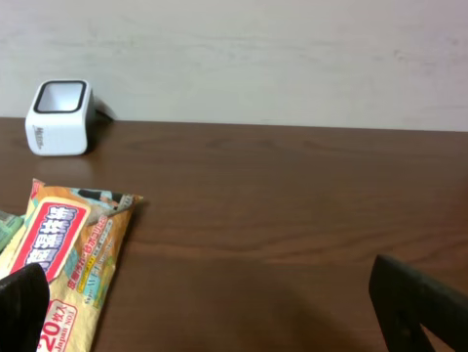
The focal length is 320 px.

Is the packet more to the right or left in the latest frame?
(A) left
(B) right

A

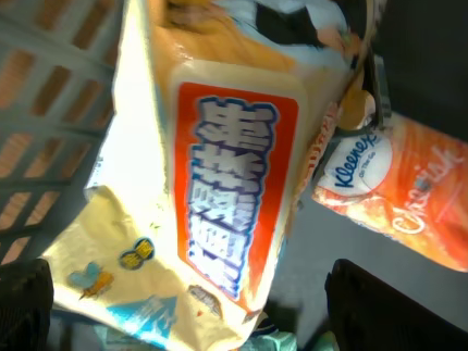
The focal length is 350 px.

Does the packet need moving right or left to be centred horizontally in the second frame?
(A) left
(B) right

A

